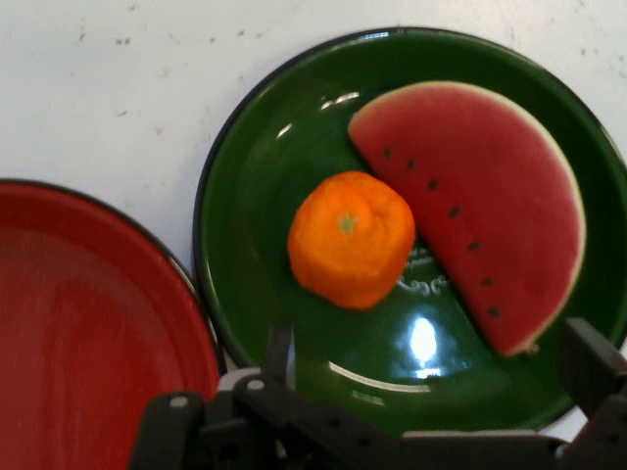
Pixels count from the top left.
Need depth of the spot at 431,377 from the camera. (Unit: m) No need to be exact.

about 0.30 m

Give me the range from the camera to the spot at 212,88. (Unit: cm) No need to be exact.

about 36 cm

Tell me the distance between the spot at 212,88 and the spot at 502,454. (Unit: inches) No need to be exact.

about 12 in

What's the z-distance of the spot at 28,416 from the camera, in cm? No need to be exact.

about 30 cm

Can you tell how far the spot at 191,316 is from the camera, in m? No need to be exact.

about 0.28 m

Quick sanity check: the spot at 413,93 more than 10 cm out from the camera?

yep

